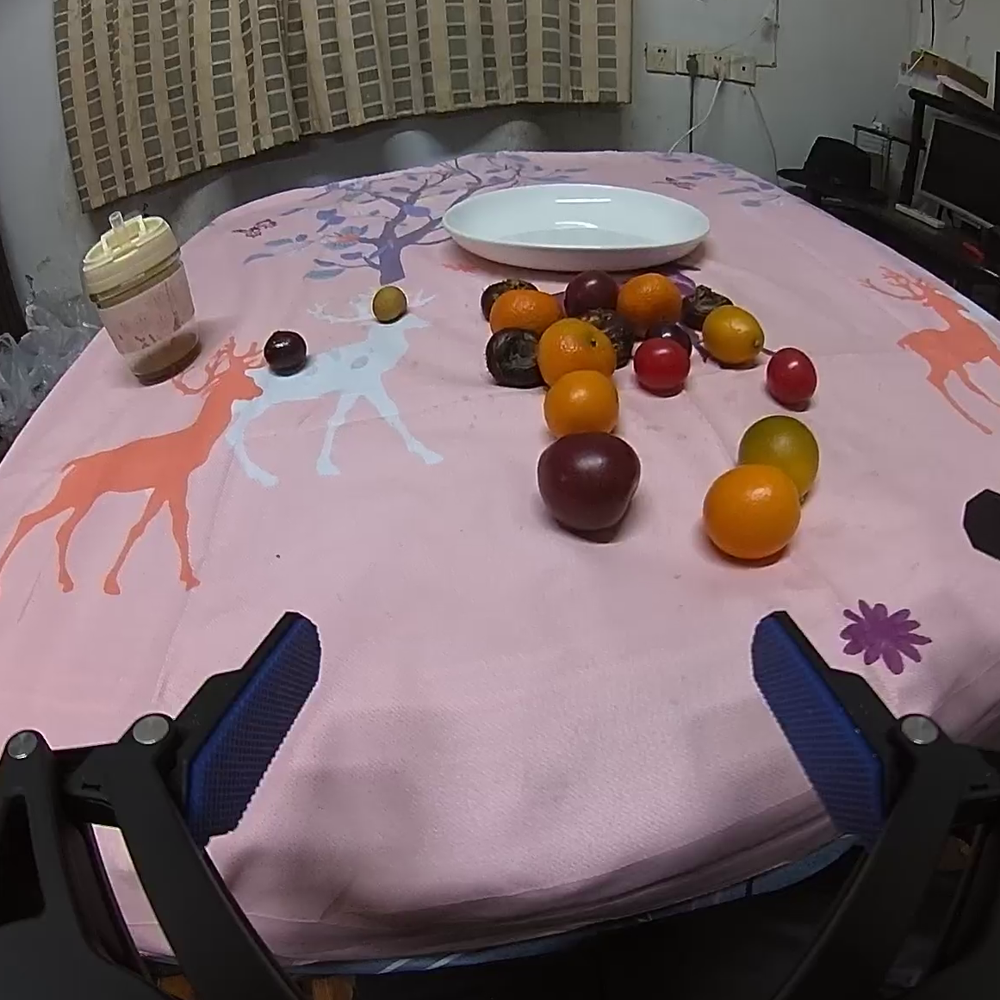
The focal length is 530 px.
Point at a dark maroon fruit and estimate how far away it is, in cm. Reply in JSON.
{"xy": [586, 474], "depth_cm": 20.0}
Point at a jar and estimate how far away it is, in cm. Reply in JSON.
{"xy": [133, 271], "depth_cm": 27.8}
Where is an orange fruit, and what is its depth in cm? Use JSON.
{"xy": [754, 500], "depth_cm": 18.4}
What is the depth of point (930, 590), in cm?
16.3
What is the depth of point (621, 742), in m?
0.143
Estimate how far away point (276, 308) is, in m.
0.404
